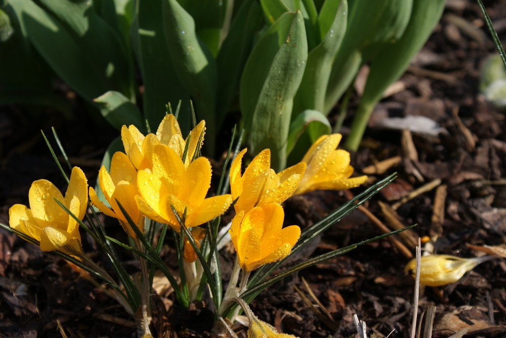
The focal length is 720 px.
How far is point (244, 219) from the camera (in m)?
0.37
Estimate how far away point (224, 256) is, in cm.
49.6
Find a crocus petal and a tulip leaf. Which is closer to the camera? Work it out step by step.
Crocus petal: pixel (77, 192), depth ≈ 38.6 cm
Tulip leaf: pixel (273, 86), depth ≈ 47.7 cm
Comparison: 38.6 < 47.7
Closer: crocus petal
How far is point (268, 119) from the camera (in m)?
0.50
